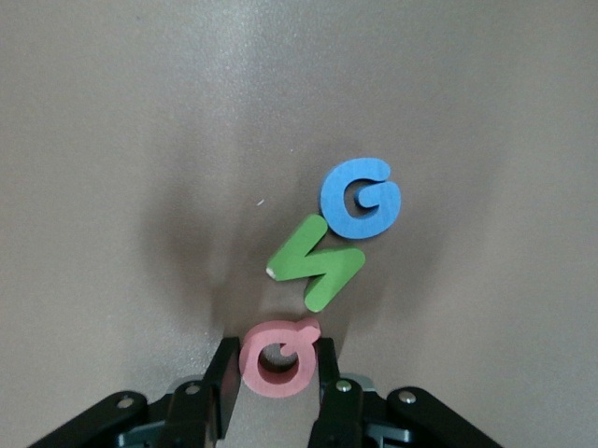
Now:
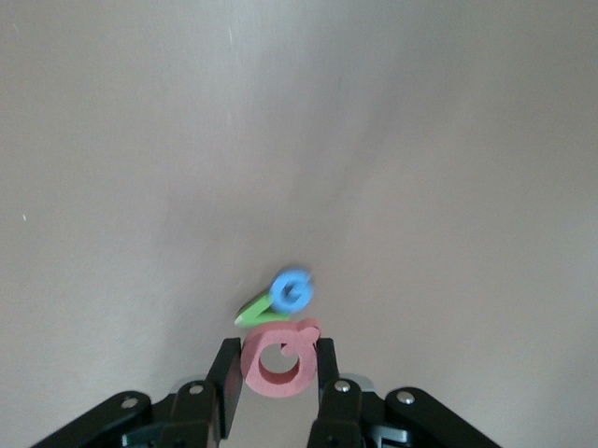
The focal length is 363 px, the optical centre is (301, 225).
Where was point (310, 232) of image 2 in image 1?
[377, 76]
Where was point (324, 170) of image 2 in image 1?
out of view
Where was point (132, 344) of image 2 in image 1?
[95, 350]
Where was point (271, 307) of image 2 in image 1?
[329, 239]
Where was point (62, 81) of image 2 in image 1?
out of view
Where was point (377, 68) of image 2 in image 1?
out of view
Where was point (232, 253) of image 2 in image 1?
[235, 145]
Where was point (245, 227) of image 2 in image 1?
[249, 87]
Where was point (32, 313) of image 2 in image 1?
out of view
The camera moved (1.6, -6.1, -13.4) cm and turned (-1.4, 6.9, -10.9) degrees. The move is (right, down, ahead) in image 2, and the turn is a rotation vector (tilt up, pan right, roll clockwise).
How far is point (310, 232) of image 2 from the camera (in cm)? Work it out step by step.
Match in image 1: (377, 76)
Lens distortion: small
Without the rotation = (377, 76) rotated by (1.4, -6.9, 10.9) degrees = (360, 82)
Parallax in y = 82 − 232 = -150 px
Pixels from centre = 82 − 225 = -143 px
Depth = (focal length × move down − pixels from centre × move ahead) / parallax = (363 × (-6.1) − (-143) × (-13.4)) / (-150) = (-2214.3 − 1916.2) / (-150) = -4130.5 / (-150) = 27.5 cm
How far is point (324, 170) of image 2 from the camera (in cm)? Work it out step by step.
Match in image 1: out of view, so can't triangulate
Estimated depth ≈ 26.5 cm
